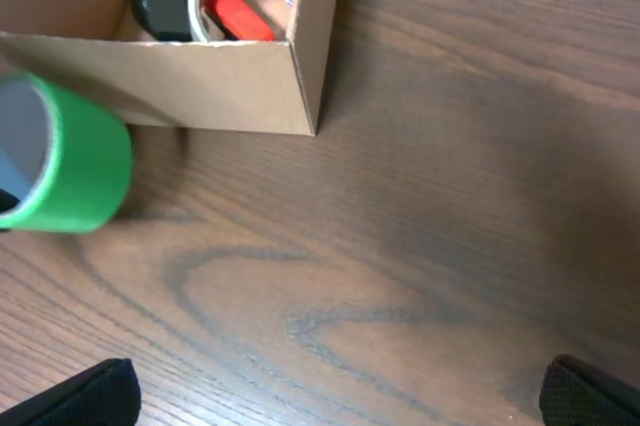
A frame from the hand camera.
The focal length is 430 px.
Could you tell me how far to the left or right the green roll at (42, 142) is from the fingers (m)? About 0.166m to the left.
Give the along-axis distance from the fingertip plane to the green roll at (42, 142). I need it in m. About 0.162m.
Should the arm shift up or down, in the image from its camera, to be aimed at the green roll at (42, 142)? Move up in the image.
